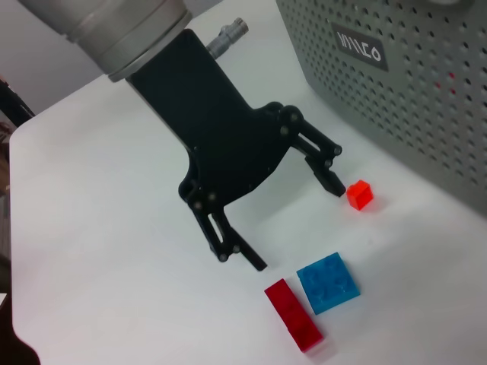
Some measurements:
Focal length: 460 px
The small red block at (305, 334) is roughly 0.014 meters across.
